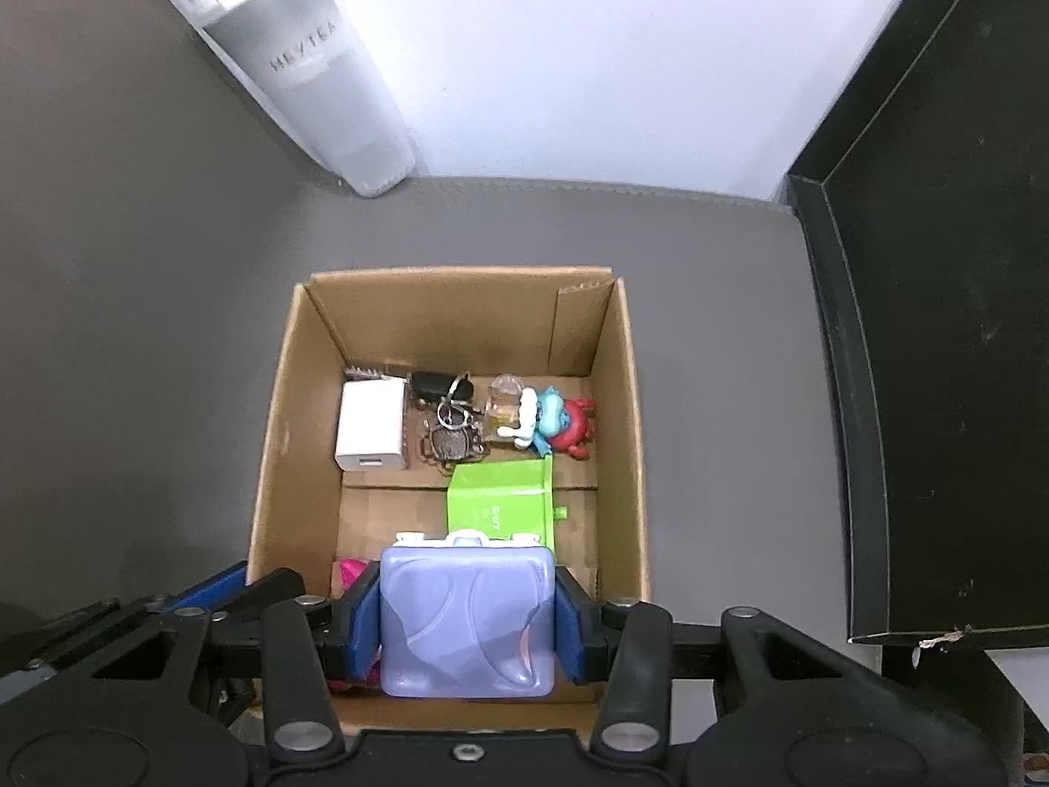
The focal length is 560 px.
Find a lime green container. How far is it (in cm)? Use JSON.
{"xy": [502, 510], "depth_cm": 25.2}
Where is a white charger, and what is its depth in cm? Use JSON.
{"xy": [371, 428], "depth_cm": 29.5}
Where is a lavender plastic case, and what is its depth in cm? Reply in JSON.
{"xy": [468, 607], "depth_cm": 11.8}
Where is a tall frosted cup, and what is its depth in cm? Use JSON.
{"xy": [319, 77], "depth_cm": 25.8}
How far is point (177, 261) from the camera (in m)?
0.239
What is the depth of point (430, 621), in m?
0.118
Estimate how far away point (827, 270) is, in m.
0.314
